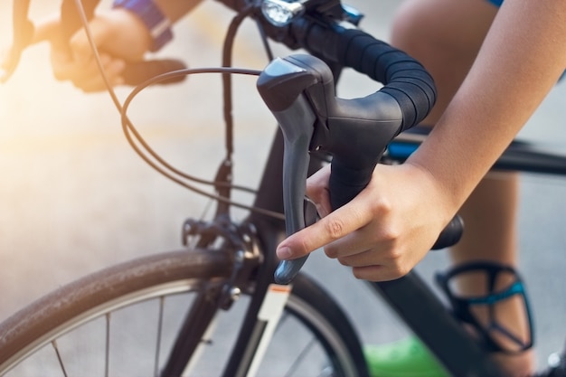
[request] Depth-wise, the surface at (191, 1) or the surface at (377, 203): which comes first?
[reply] surface at (377, 203)
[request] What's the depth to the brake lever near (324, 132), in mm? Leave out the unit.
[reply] 819
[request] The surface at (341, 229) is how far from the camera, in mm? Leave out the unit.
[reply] 856
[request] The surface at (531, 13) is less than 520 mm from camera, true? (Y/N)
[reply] N
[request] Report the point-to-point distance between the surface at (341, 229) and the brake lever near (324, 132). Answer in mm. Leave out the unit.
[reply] 81
